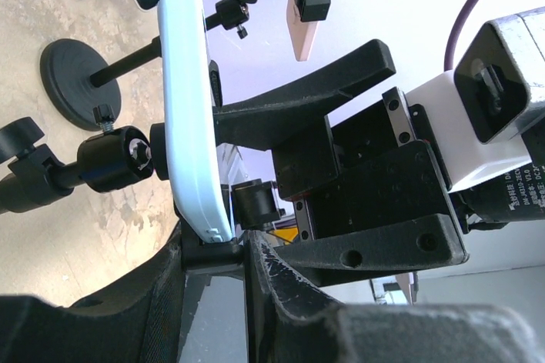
* **tool tip to the stand at 78,76 along axis:** 26.8 centimeters.
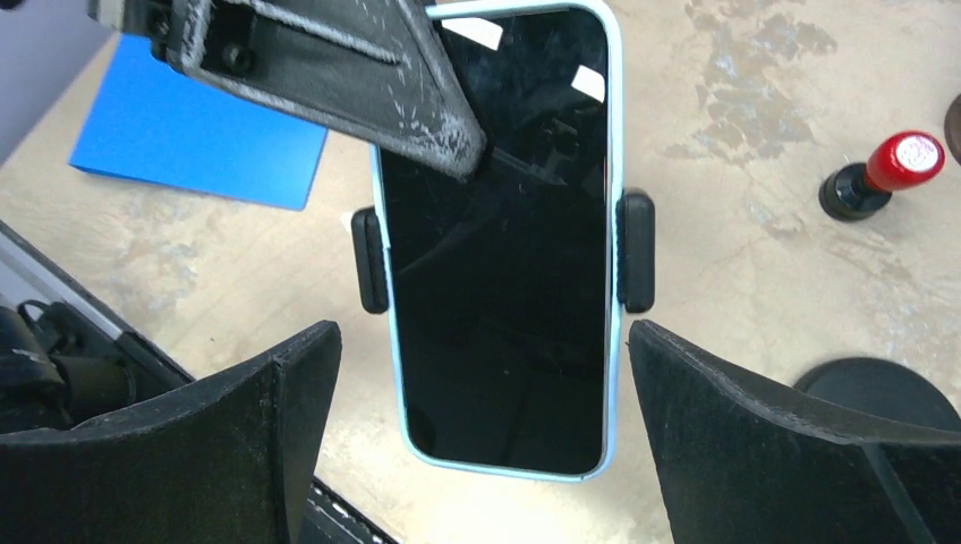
* **tool tip to the phone along axis:** 2.4 centimeters.
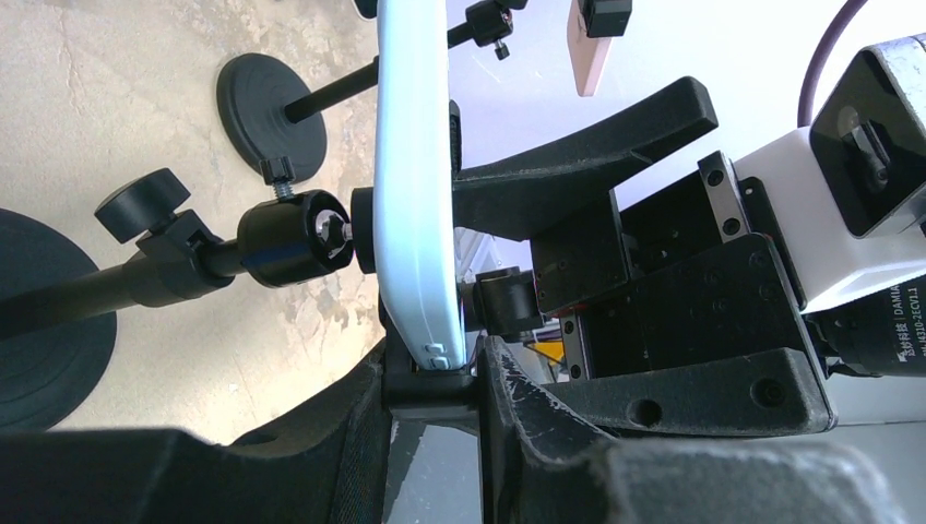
* **tool tip to the pink phone along axis:** 24.8 centimeters.
